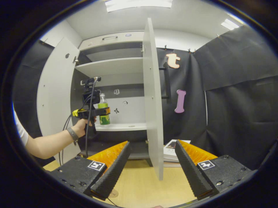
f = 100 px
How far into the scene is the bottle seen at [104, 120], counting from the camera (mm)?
~514 millimetres.
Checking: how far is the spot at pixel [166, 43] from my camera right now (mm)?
~1120 millimetres.
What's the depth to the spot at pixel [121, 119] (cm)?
~78.5 centimetres.
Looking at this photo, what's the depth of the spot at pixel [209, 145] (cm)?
~78.8 centimetres.
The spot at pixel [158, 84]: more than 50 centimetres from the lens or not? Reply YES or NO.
NO.
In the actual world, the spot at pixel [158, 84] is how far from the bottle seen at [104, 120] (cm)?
~41.8 centimetres.
